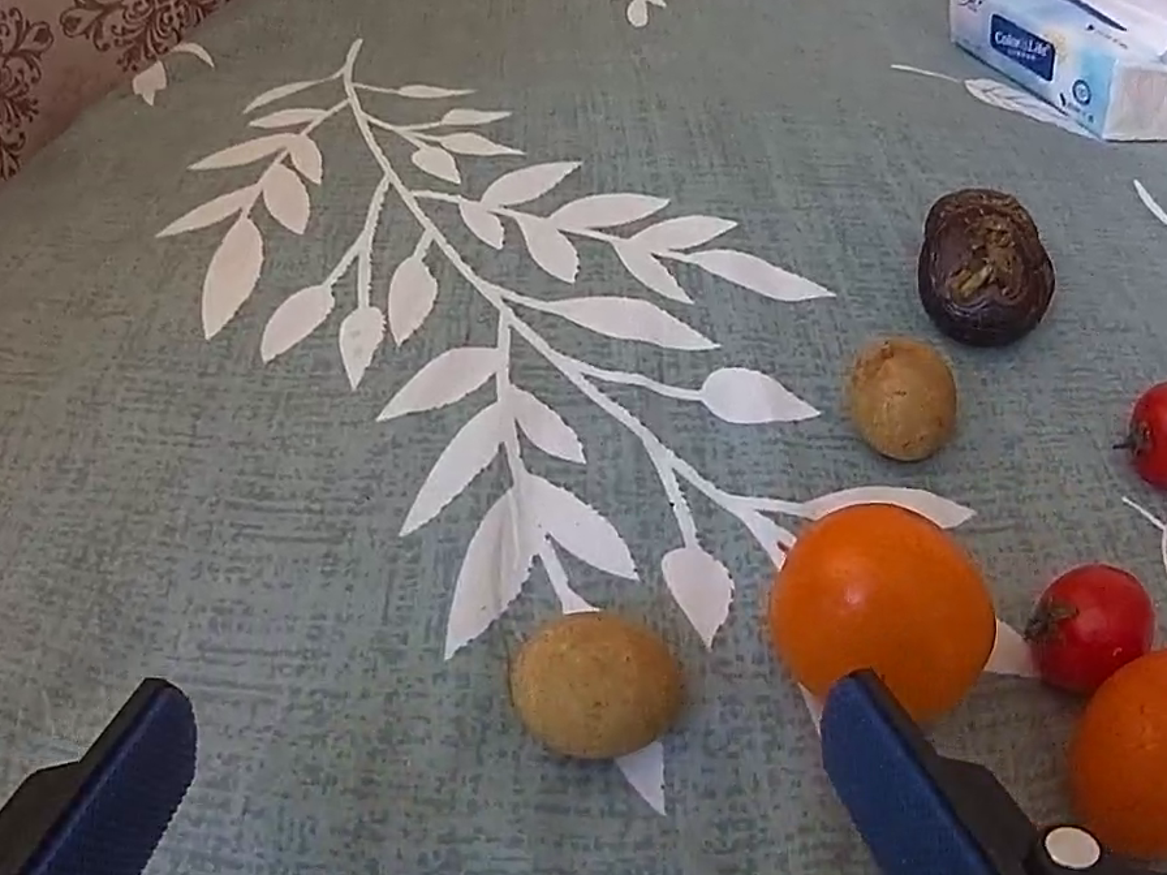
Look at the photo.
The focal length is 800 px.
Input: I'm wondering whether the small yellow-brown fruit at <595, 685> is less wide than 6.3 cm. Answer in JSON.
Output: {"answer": true}
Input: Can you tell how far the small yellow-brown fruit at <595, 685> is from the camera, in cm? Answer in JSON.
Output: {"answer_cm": 12.4}
